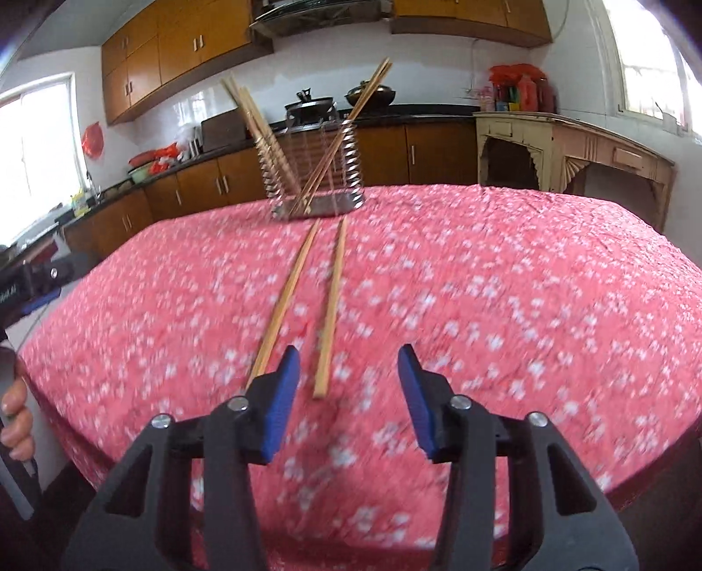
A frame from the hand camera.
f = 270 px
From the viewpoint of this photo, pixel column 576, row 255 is 22.1 centimetres away.
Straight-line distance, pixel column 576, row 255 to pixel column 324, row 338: 28.2 centimetres.
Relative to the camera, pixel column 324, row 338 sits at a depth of 17.2 centimetres.
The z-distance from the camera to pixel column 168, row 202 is 155.5 centimetres.
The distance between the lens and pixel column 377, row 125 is 123.4 centimetres.
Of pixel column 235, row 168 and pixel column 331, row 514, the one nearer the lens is pixel column 331, row 514.
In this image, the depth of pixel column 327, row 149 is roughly 33.1 centimetres.
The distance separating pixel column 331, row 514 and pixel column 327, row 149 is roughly 37.7 centimetres.
